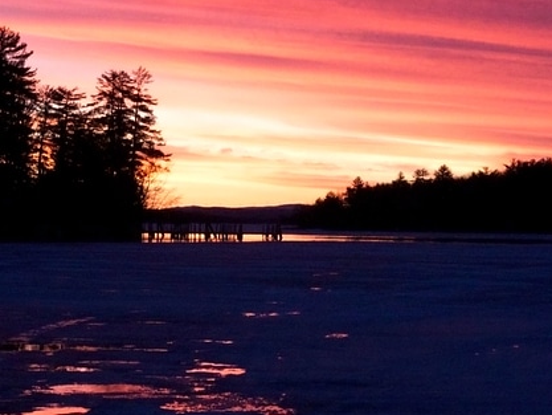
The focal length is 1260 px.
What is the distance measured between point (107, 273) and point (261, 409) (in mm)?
22101

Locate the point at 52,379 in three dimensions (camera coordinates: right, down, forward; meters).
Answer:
(-2.24, 1.73, 12.59)

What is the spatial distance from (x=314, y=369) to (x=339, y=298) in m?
10.3

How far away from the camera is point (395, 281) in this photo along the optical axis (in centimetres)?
2996

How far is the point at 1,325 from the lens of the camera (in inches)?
713

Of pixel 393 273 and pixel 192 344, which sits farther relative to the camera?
pixel 393 273

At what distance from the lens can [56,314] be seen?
65.5ft

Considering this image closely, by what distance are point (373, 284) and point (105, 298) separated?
7555 millimetres

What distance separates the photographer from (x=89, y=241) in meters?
71.1

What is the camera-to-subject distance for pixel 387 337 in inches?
664

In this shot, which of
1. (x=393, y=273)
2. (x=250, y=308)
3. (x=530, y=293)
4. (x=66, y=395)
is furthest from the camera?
(x=393, y=273)

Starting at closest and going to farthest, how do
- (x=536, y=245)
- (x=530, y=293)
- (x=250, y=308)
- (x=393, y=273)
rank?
(x=250, y=308) < (x=530, y=293) < (x=393, y=273) < (x=536, y=245)

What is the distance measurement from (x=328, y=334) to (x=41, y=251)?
3323 cm

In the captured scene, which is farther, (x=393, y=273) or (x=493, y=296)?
(x=393, y=273)

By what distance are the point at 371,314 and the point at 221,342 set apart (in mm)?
4488

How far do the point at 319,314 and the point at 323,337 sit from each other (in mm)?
3485

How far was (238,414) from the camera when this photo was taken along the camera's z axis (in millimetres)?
10734

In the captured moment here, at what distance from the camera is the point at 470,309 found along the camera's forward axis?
21.5 meters

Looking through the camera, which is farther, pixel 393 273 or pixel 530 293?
pixel 393 273

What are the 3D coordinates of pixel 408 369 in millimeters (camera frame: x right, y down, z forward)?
(1377, 1692, 13606)

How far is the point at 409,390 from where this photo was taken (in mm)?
12145

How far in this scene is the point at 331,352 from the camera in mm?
15079

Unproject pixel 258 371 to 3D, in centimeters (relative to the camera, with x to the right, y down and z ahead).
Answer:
(-19, 172, 1344)
